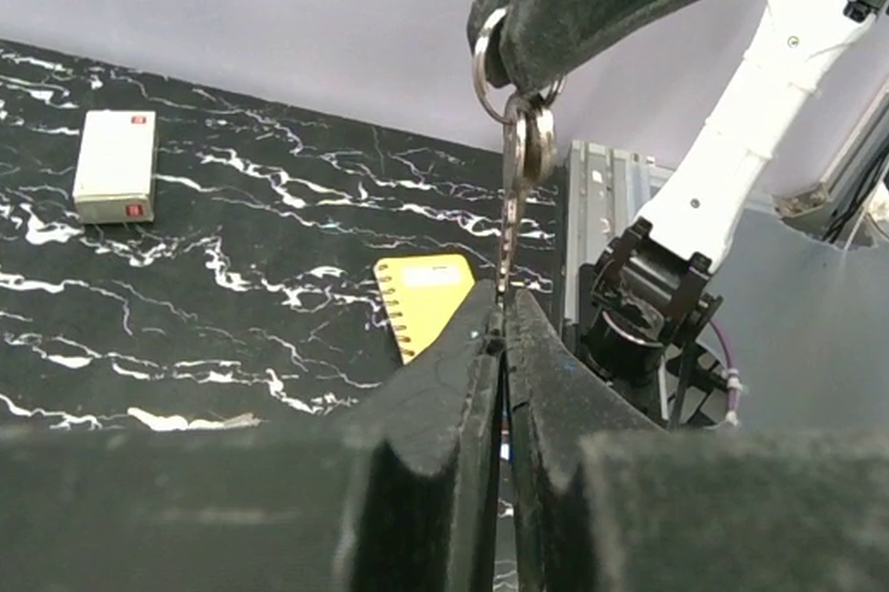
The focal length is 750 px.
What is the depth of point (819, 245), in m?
0.812
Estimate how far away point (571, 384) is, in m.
0.093
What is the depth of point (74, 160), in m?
0.653
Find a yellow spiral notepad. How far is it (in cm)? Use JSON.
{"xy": [422, 281], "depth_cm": 62.9}
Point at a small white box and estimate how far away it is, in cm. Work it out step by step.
Location: (109, 193)
Opposite edges: (77, 165), (151, 169)
Apparent span = √((151 − 77)² + (169 − 165)²) = 74 px
True span ≈ 5.7 cm
Distance = focal length × true span / apparent span = 750 × 5.7 / 74 = 57.8 cm
